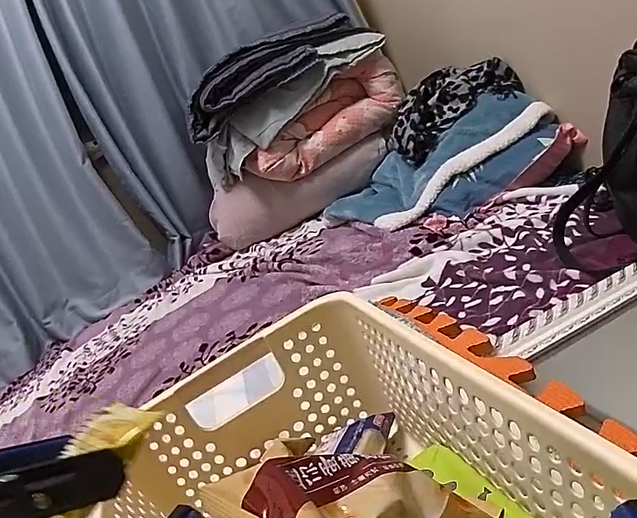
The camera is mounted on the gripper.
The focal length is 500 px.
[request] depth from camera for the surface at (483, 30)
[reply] 43.7 inches
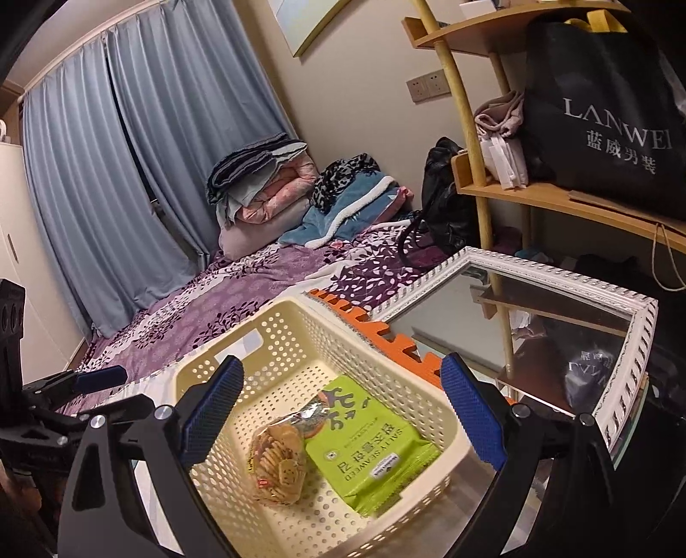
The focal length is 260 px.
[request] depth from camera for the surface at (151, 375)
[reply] 25.8 inches
